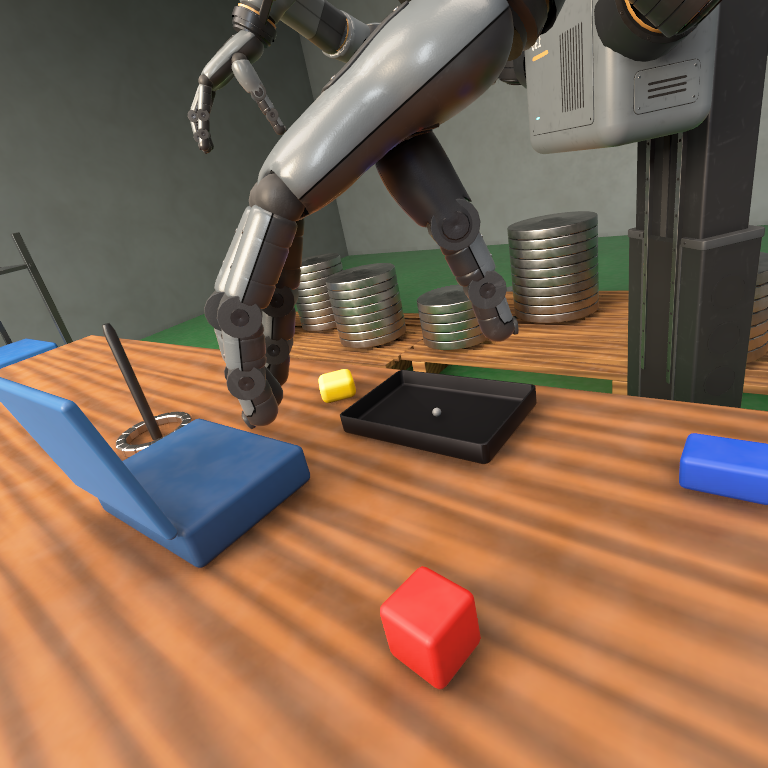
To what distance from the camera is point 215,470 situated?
0.539 metres

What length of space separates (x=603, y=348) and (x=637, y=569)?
2.205 metres

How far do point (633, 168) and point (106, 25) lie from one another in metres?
5.309

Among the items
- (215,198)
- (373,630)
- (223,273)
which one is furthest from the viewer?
(215,198)

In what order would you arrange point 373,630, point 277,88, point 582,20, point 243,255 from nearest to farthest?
point 243,255 → point 373,630 → point 582,20 → point 277,88

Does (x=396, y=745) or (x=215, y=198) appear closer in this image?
(x=396, y=745)

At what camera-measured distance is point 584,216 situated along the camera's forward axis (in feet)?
8.578

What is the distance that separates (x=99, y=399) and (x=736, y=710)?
3.530ft

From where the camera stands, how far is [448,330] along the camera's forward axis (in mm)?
2608

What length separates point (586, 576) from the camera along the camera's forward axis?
378mm

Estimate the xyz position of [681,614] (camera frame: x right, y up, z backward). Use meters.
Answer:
(0.207, -0.160, -0.335)

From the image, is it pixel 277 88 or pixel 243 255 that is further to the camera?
pixel 277 88

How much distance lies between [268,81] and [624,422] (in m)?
6.956

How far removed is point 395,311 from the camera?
295.2cm

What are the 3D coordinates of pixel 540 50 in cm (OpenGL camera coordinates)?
(25.9, 55.2, -79.8)

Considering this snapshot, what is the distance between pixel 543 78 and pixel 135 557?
0.926m

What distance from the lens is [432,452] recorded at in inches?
22.60

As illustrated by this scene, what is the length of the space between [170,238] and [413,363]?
12.703ft

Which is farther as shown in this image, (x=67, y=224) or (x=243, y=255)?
(x=67, y=224)

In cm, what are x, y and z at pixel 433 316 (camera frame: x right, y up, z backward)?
(26.8, 36.6, -261.3)

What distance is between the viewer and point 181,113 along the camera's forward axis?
17.255 ft

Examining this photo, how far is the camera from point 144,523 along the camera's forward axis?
1.490 feet

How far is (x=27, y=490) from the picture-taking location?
0.693m
